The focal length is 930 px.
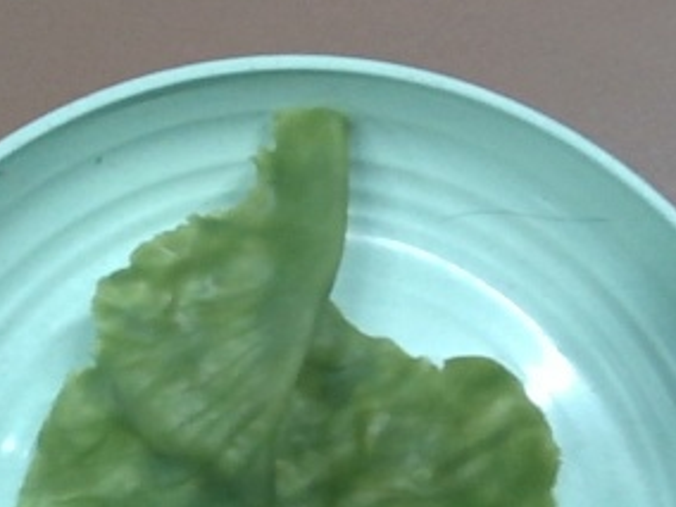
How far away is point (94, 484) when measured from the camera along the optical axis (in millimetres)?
170

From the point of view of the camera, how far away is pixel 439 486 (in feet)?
0.577

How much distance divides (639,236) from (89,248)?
4.41 inches

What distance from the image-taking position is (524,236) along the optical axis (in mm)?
195

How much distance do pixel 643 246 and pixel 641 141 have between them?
0.047 meters

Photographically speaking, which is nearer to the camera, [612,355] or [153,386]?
[153,386]

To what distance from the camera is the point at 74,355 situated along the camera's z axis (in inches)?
7.01

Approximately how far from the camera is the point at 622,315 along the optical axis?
193 millimetres

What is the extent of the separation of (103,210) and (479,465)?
0.292 ft

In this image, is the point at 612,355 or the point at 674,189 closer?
the point at 612,355

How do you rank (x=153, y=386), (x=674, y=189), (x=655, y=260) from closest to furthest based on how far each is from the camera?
(x=153, y=386) < (x=655, y=260) < (x=674, y=189)

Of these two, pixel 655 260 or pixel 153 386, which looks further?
pixel 655 260

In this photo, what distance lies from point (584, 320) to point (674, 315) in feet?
0.061

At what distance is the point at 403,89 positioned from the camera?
0.190 metres

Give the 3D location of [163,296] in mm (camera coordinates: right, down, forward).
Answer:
(-32, 8, 172)

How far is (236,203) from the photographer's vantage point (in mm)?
186

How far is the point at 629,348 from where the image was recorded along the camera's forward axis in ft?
0.633

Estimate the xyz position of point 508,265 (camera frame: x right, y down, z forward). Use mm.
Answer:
(36, 3, 195)

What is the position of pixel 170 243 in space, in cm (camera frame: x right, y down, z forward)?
(-3.2, -0.2, 17.6)

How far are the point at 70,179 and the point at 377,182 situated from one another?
0.062 meters

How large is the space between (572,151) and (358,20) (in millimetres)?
68

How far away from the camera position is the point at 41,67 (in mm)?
212

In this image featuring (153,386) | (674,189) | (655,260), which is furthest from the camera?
(674,189)
